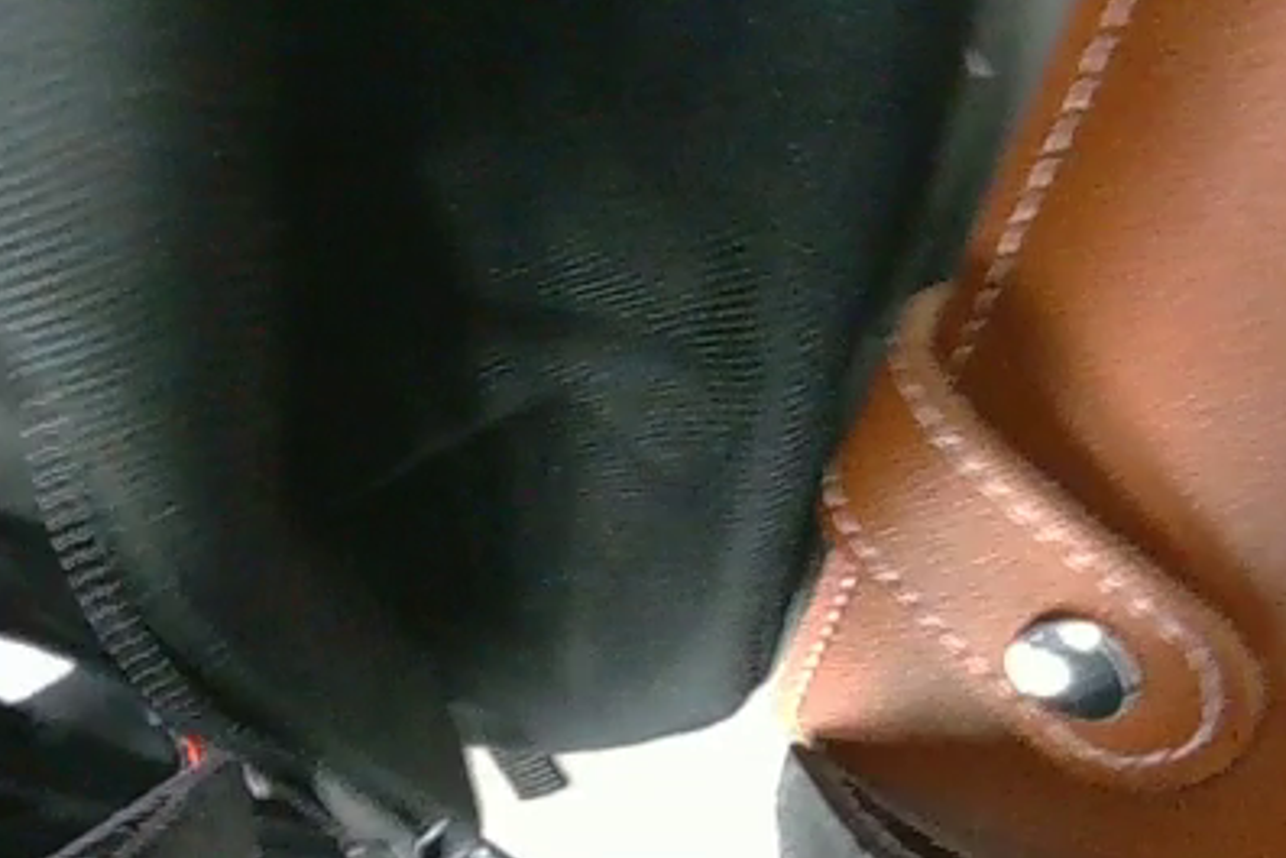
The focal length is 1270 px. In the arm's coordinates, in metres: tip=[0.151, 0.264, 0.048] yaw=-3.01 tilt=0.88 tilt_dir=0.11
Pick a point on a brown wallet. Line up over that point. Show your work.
Brown wallet: at (1193, 626)
Where the gripper would land: (630, 698)
Error right in the image ≈ 0.050 m
Error up in the image ≈ 0.059 m
Image right, in the arm's axes = (cos(yaw), sin(yaw)) = (cos(-3.01), sin(-3.01)) = (-0.991, -0.131)
Image up, in the arm's axes = (-sin(yaw), cos(yaw)) = (0.131, -0.991)
Move = error right · image right + error up · image up = 0.050 · (-0.991, -0.131) + 0.059 · (0.131, -0.991) = (-0.042, -0.065) m
Target = tip + move = (0.151, 0.264) + (-0.042, -0.065) = (0.109, 0.199) m
Length of the move = √((-0.042)² + (-0.065)²) = 0.077 m
Lined up already (within 0.02 m)? 0.077 ≥ 0.02, so no
